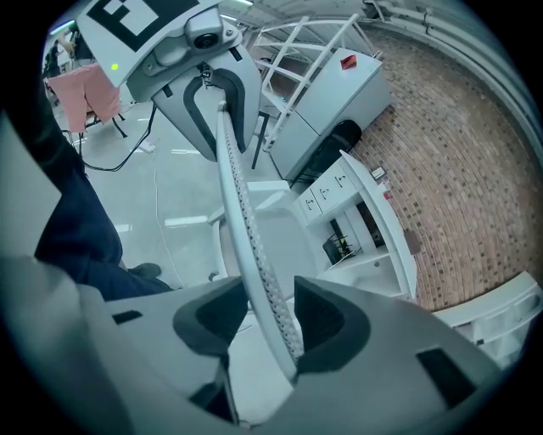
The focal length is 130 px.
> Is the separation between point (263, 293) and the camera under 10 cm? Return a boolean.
True
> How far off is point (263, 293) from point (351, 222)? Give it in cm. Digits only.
149.2
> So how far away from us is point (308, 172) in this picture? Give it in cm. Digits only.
134.2
